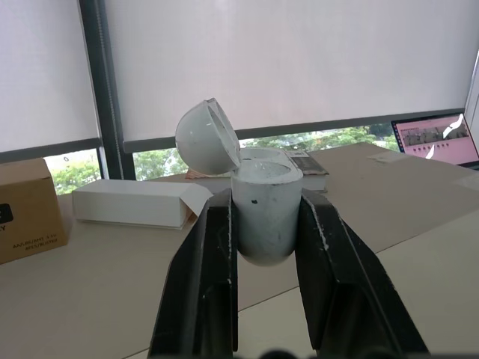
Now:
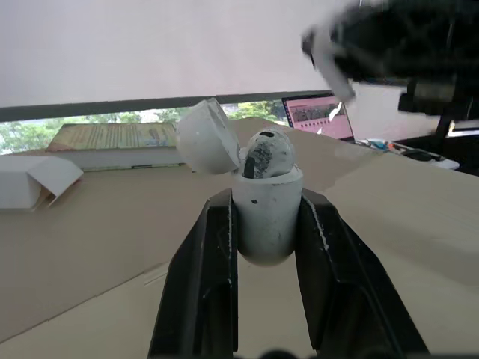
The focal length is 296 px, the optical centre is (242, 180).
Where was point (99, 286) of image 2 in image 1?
[242, 302]
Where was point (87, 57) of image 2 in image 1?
[211, 94]
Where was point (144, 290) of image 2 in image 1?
[282, 311]
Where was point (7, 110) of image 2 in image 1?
[151, 141]
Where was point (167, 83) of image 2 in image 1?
[276, 112]
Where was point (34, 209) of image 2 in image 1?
[181, 227]
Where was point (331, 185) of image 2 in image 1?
[463, 221]
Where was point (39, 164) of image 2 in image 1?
[186, 190]
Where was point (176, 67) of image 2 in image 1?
[285, 97]
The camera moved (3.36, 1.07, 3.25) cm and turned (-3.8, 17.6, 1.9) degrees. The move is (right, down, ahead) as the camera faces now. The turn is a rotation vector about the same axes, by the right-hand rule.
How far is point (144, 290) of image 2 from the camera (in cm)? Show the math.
In image 1: (282, 311)
Lens distortion: small
Without the rotation = (282, 311) rotated by (3.8, -17.6, -1.9) degrees = (194, 289)
Parallax in x = 194 - 144 = 50 px
Pixels from centre = 194 - 242 = -48 px
Depth = (focal length * move right - pixels from centre * move ahead) / parallax = (296 * 3.36 - (-48) * 3.25) / 50 = (994.56 - (-156)) / 50 = 1150.56 / 50 = 23.0 cm
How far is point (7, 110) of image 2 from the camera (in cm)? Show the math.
In image 1: (151, 141)
Lens distortion: too large to triangulate
Depth by eye ~ 55.2 cm
